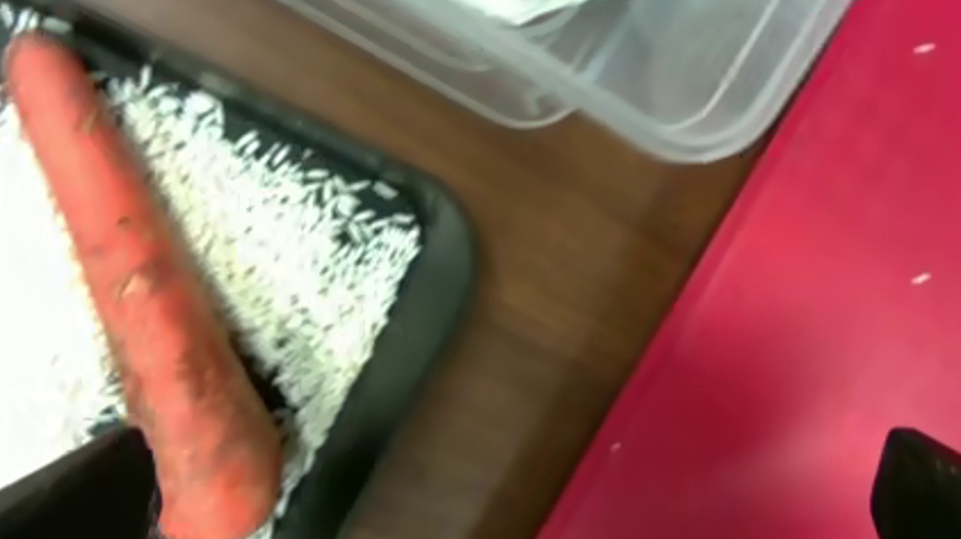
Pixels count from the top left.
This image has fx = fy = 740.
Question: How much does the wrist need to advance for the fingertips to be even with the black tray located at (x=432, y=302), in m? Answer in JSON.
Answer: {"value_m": 0.130}

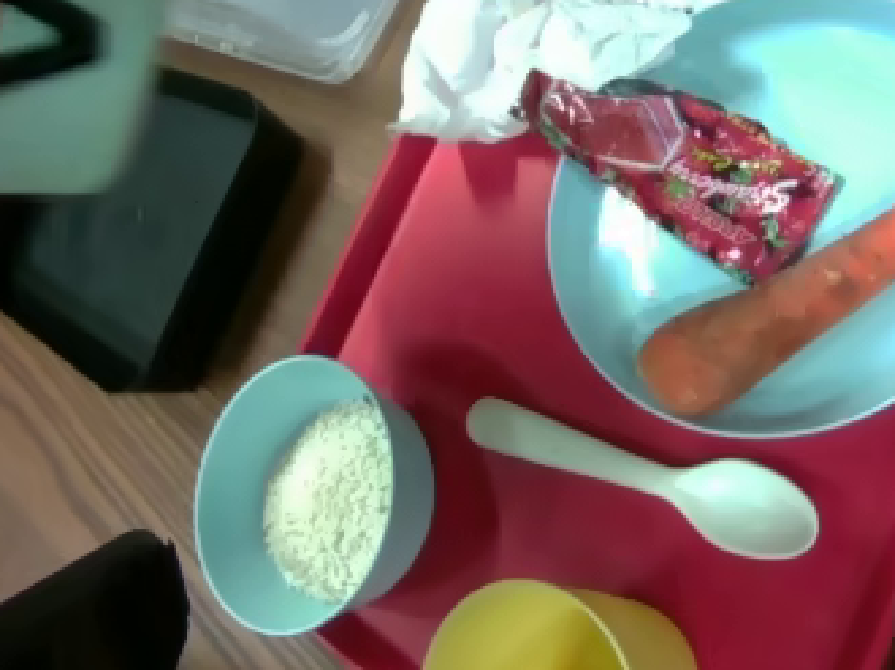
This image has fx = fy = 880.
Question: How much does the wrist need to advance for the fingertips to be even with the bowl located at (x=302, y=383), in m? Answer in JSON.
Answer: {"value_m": 0.280}

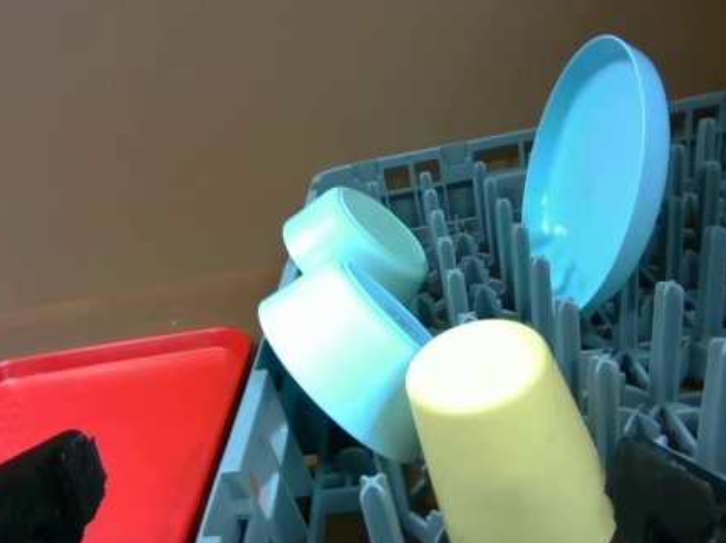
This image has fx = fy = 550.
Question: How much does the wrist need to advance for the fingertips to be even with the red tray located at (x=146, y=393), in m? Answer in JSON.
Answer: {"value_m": 0.294}

